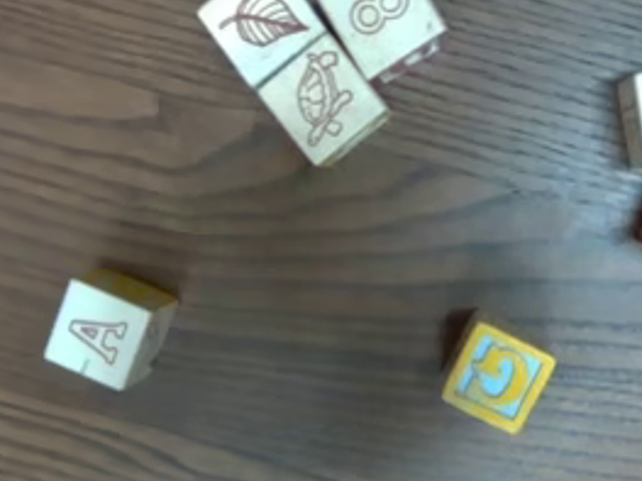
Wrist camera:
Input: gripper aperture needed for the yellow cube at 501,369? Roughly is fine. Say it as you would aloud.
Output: Thirty millimetres
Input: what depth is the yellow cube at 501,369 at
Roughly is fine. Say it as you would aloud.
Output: Two hundred sixty-five millimetres
